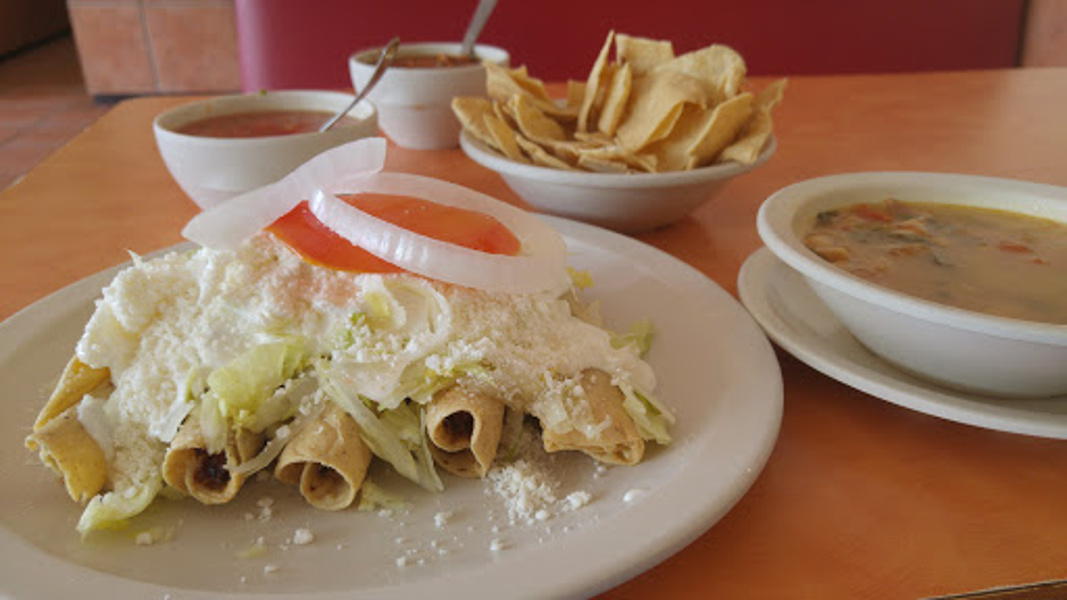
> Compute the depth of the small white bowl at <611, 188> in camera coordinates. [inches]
17.7 inches.
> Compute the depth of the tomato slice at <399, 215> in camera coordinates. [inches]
14.2 inches.
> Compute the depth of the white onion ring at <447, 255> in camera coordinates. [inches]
13.6 inches.
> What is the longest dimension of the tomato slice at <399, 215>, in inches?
2.9 inches.
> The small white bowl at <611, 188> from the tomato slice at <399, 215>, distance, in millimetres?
113 millimetres.
